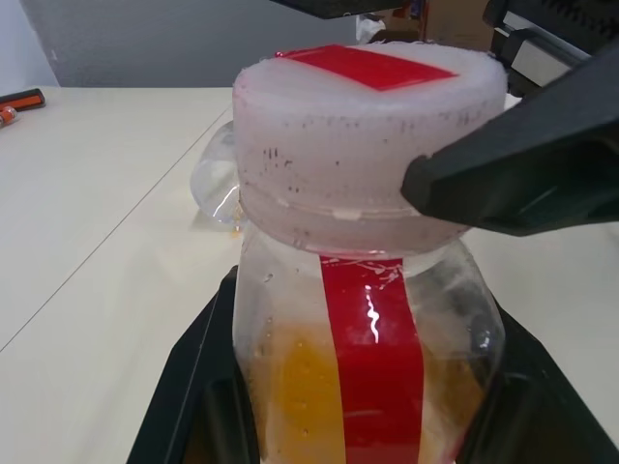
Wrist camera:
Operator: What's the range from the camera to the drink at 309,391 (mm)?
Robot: 60mm
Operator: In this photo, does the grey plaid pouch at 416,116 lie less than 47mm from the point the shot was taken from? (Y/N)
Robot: not visible
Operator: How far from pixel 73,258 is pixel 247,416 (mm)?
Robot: 270mm
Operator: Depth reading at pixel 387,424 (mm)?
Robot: 61mm
